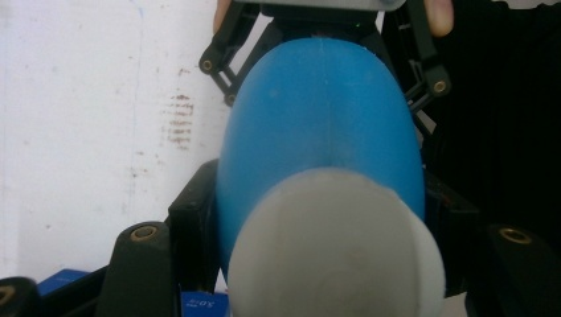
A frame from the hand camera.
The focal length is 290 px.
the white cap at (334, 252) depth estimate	53 mm.
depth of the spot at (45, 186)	398 mm.
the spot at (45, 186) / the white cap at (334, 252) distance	483 mm.
